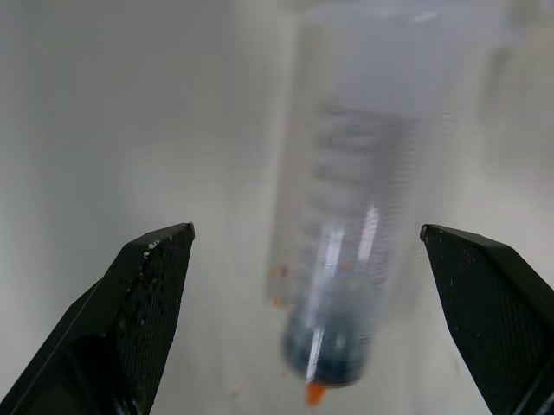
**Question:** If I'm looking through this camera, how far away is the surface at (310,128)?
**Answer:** 5.0 inches

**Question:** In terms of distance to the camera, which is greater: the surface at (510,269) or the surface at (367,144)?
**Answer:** the surface at (367,144)

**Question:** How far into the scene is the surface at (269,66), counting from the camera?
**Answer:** 4.9 inches

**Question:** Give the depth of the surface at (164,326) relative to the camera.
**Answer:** 3.0 inches

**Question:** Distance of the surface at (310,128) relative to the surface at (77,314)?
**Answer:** 3.8 inches

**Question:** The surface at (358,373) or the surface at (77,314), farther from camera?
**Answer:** the surface at (358,373)

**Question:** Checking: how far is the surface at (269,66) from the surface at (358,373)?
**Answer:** 5.1 inches

